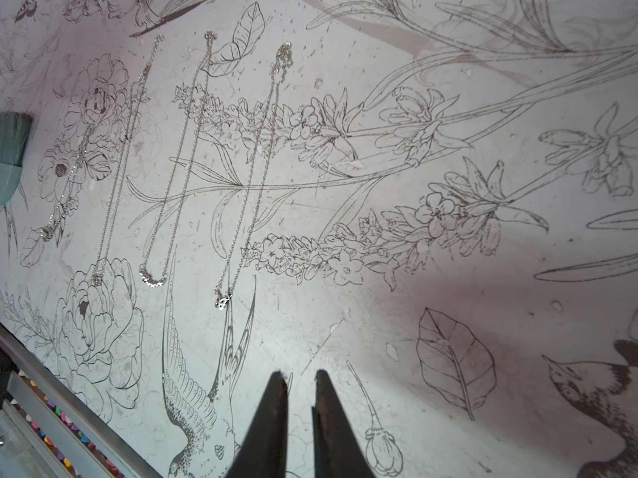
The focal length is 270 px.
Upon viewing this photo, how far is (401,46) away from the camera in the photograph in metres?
0.166

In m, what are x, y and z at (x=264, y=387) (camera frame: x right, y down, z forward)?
(-0.037, 0.090, 0.174)

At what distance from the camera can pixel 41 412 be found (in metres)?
0.248

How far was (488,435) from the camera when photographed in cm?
13.6

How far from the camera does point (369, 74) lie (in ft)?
0.561

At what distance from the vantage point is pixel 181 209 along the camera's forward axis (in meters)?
0.213

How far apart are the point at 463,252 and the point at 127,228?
0.867 ft

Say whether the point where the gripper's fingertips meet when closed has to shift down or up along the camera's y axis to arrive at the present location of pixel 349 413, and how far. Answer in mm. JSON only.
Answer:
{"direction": "down", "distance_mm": 43}

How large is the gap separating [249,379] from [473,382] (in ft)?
0.427

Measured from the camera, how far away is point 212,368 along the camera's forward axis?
18.9 centimetres

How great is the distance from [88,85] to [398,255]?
364 millimetres

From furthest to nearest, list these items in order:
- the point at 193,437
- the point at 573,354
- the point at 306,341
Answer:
1. the point at 193,437
2. the point at 306,341
3. the point at 573,354

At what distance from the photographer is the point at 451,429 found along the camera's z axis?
0.140m

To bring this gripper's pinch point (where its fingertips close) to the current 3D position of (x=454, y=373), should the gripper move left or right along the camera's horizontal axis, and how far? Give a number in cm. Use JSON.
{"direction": "right", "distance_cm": 7.5}

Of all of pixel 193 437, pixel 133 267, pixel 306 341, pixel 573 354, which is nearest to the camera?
pixel 573 354

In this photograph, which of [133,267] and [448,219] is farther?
[133,267]

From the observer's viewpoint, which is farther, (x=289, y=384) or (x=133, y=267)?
(x=133, y=267)

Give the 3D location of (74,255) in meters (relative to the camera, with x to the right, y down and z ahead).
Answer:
(-0.251, 0.016, 0.255)

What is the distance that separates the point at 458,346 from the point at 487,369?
1.4 centimetres

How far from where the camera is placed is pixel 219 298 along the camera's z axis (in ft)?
0.624

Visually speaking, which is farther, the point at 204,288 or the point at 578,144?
the point at 204,288

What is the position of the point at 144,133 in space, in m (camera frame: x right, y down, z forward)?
(-0.163, -0.092, 0.236)

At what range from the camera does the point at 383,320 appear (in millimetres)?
155

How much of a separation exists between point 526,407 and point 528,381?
11 millimetres

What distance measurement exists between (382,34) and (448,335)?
6.66 inches

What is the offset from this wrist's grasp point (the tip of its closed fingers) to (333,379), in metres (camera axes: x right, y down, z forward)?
(0.015, 0.028, 0.065)

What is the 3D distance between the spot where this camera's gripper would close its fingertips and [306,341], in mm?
73
